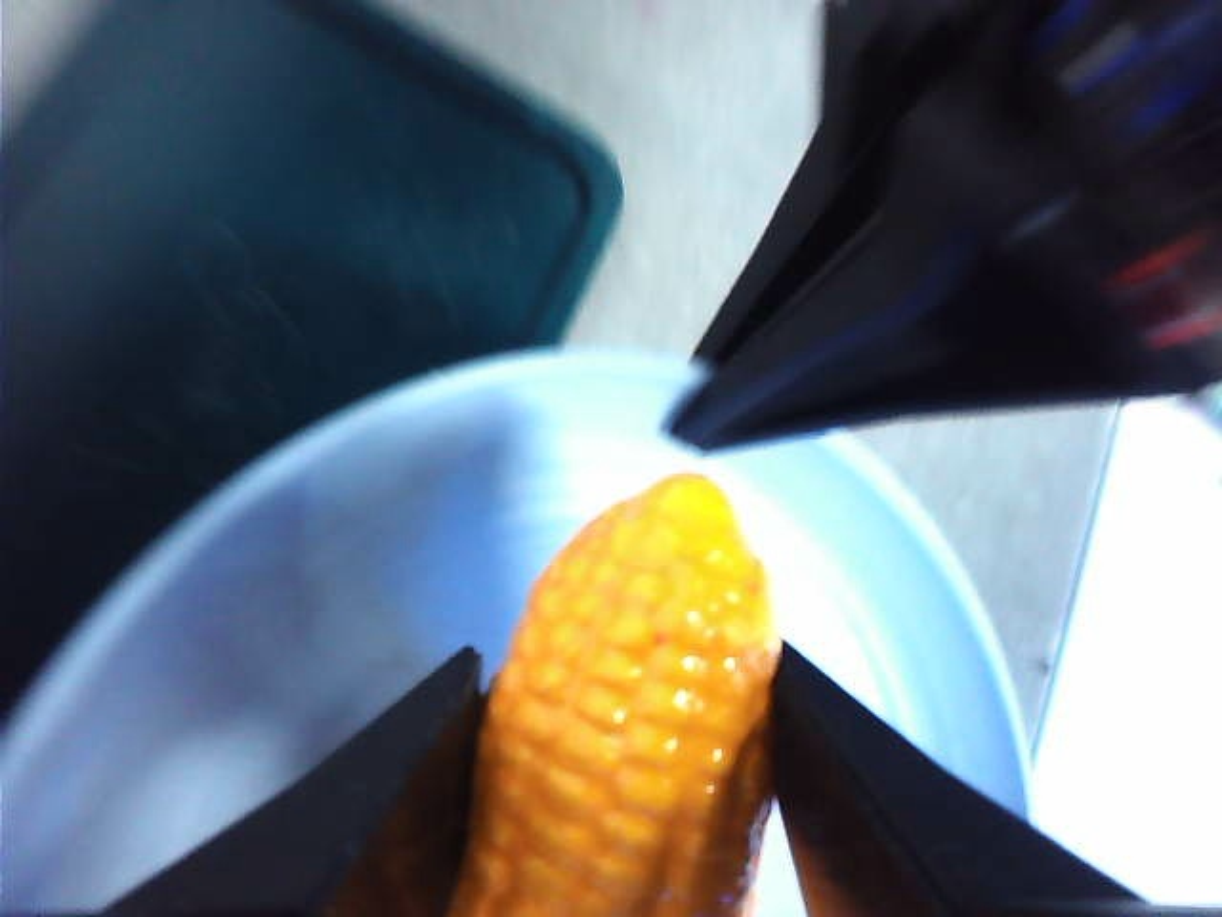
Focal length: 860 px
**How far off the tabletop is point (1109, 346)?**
approximately 18.7 cm

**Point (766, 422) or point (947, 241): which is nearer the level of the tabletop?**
point (766, 422)

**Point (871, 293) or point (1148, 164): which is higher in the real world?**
point (1148, 164)

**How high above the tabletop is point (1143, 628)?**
approximately 0.0 cm

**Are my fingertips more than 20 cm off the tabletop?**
no

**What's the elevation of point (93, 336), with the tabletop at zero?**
approximately 0.0 cm

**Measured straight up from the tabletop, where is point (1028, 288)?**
approximately 18.5 cm

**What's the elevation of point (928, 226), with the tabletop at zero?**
approximately 18.1 cm

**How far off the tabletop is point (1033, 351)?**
approximately 17.9 cm

